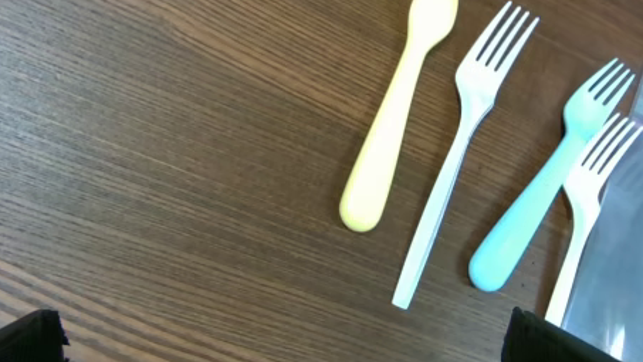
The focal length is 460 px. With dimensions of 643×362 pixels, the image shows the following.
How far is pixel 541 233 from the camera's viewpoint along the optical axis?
0.872ft

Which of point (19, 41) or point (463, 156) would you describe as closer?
point (19, 41)

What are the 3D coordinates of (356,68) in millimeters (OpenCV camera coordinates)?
(18, -59, 242)

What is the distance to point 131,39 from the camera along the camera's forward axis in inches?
8.14

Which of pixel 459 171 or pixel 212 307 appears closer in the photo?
pixel 212 307

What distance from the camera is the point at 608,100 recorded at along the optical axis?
11.38 inches

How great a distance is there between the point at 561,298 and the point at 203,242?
0.196 metres

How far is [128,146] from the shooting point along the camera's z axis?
201 mm

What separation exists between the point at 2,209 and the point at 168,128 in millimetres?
77

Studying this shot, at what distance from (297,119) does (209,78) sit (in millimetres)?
47

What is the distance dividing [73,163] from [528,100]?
0.245 meters

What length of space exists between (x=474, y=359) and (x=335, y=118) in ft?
0.468

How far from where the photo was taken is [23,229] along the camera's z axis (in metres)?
0.184

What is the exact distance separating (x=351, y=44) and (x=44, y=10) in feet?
0.485

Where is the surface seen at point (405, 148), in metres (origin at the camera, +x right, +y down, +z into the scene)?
(0.043, -0.017, 0.245)

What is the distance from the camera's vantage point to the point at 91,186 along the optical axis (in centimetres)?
19.5

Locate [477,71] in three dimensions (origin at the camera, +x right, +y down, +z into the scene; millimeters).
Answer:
(85, -60, 259)

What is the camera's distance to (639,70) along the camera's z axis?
1.000 ft

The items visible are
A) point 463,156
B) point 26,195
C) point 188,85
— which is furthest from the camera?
point 463,156

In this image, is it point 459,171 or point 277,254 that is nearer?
point 277,254

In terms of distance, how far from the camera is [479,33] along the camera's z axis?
26.9 cm

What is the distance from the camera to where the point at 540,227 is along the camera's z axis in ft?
0.873

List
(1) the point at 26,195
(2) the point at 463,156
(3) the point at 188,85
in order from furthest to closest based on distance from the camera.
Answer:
(2) the point at 463,156
(3) the point at 188,85
(1) the point at 26,195
